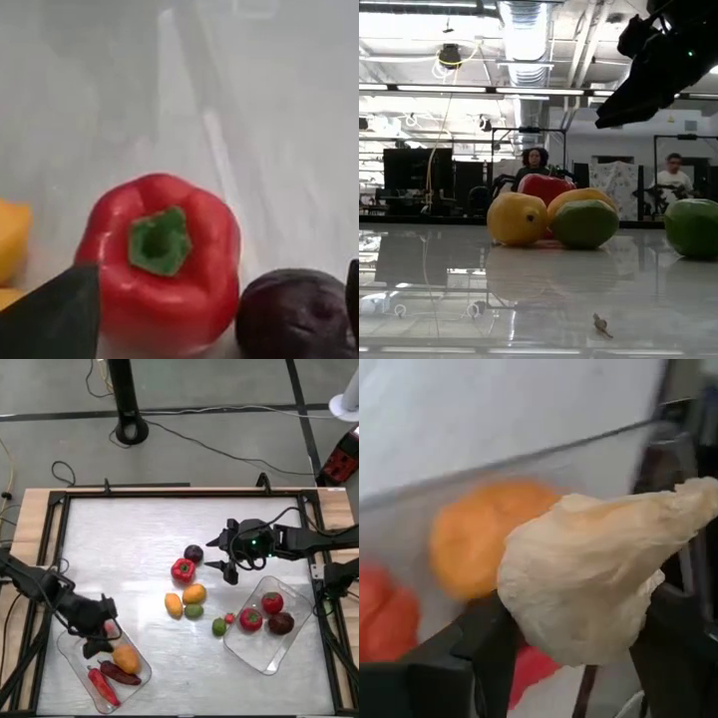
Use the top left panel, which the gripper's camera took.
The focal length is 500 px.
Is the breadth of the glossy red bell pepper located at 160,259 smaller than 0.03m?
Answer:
No.
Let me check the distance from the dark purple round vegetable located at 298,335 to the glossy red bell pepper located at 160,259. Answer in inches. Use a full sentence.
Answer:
The real-world distance between the dark purple round vegetable located at 298,335 and the glossy red bell pepper located at 160,259 is approximately 2.6in.
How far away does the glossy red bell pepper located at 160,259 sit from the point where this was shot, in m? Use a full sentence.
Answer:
Relative to the camera, the glossy red bell pepper located at 160,259 sits at a depth of 0.205m.
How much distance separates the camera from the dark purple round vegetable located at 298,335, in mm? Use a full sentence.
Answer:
The dark purple round vegetable located at 298,335 is at a depth of 208mm.
